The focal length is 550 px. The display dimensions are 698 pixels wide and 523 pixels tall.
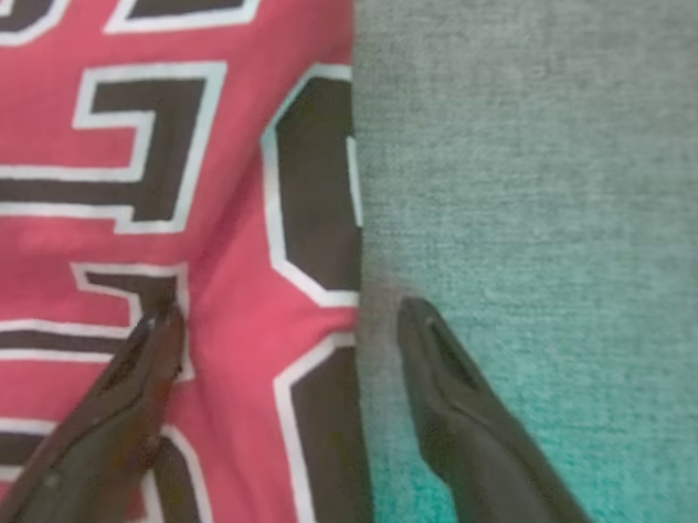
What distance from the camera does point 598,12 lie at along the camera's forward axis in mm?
107

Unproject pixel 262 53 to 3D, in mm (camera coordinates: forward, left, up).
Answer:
(84, 13, 32)

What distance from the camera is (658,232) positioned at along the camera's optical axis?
10.1 centimetres

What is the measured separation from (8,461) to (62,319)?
0.025m

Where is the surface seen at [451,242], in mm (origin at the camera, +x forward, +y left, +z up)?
(100, -18, 3)

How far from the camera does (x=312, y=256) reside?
0.301 feet

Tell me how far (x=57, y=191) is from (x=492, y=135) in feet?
0.250

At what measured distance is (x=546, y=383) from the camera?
98 mm

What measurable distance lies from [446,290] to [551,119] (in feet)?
0.119

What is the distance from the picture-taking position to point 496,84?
4.10 inches

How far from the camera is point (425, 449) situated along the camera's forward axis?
0.088m

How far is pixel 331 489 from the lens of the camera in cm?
8.3

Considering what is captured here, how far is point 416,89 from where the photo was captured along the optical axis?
104 millimetres

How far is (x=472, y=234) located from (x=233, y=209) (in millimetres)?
42

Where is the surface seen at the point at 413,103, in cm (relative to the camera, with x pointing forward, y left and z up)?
(10.3, -1.2, 2.9)

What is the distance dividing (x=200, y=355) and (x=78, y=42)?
0.178ft

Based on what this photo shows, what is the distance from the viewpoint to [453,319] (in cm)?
9.9

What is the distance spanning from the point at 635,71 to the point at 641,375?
5.4cm
